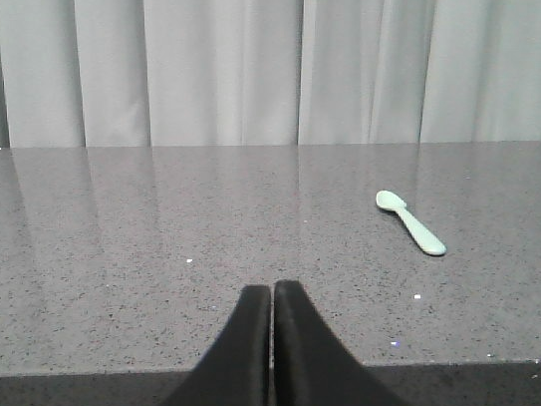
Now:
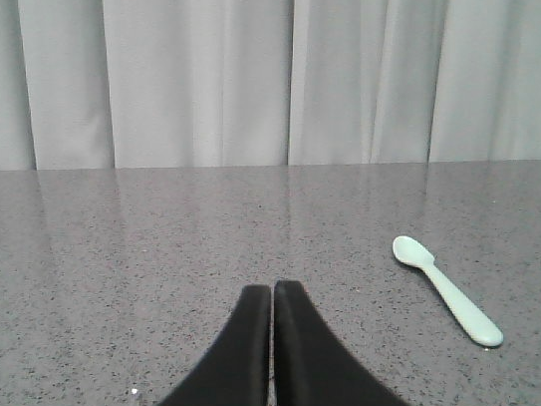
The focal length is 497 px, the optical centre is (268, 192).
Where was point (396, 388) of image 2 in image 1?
[364, 275]
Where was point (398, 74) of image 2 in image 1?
[391, 66]
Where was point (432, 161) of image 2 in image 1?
[422, 141]
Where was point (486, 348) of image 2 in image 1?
[433, 256]
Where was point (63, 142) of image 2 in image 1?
[108, 124]
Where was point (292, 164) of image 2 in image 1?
[301, 143]
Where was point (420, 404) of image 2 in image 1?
[379, 282]
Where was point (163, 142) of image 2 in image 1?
[192, 124]
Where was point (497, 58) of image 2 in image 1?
[477, 53]
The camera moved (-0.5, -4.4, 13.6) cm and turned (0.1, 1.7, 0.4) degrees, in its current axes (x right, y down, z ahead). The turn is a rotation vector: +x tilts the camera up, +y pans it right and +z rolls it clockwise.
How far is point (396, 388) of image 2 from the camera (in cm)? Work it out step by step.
In image 1: (364, 275)
Lens distortion: small
With the camera's turn undone = (364, 275) rotated by (-0.1, -1.7, -0.4) degrees = (349, 275)
Disparity in y = 275 - 388 = -113 px
Pixels from centre = 275 - 192 = 83 px
Depth = (focal length * move down - pixels from centre * move ahead) / disparity = (497 * (-4.4) - 83 * 13.6) / (-113) = (-2186.8 - 1128.8) / (-113) = -3315.6 / (-113) = 29.3 cm
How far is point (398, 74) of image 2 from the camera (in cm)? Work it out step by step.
In image 1: (391, 66)
Lens distortion: small
With the camera's turn undone = (391, 66) rotated by (-0.1, -1.7, -0.4) degrees = (375, 67)
Disparity in x = 375 - 398 = -23 px
Pixels from centre = 375 - 268 = 107 px
Depth = (focal length * move right - pixels from centre * move ahead) / disparity = (497 * (-0.5) - 107 * 13.6) / (-23) = (-248.5 - 1455.2) / (-23) = -1703.7 / (-23) = 74.1 cm
